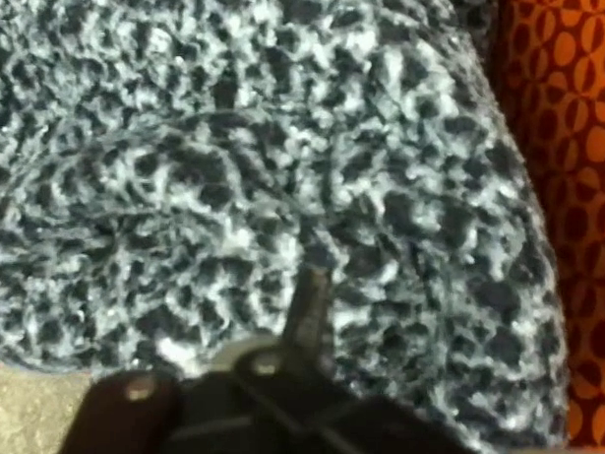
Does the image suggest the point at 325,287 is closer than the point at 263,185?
Yes

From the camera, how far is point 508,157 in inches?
7.11

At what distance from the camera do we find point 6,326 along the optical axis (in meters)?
0.21

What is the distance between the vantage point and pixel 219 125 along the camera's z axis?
0.664 feet

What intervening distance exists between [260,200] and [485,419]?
0.08m

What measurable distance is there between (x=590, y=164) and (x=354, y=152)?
10.5 centimetres

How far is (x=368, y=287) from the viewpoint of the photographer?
0.18 meters

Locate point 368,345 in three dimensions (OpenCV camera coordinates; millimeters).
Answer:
(17, 31, 188)

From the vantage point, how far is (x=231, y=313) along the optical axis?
18.9 centimetres

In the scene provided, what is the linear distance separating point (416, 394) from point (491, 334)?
0.03 metres

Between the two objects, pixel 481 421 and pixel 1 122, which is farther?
pixel 1 122

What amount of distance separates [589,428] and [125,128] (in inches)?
7.02

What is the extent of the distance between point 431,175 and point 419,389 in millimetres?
56

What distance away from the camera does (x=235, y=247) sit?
189mm

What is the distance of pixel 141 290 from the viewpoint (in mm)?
199

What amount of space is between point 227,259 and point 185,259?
13mm

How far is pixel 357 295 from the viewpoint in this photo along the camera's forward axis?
7.23 inches

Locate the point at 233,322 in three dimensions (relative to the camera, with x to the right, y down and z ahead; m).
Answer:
(-0.017, 0.024, 0.189)

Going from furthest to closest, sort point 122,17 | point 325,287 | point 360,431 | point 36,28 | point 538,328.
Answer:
1. point 36,28
2. point 122,17
3. point 538,328
4. point 325,287
5. point 360,431

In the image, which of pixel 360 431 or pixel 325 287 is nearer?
pixel 360 431

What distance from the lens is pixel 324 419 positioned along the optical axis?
0.10 metres

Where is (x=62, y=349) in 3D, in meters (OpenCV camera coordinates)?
(-0.065, 0.033, 0.210)

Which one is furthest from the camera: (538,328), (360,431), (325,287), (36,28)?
(36,28)
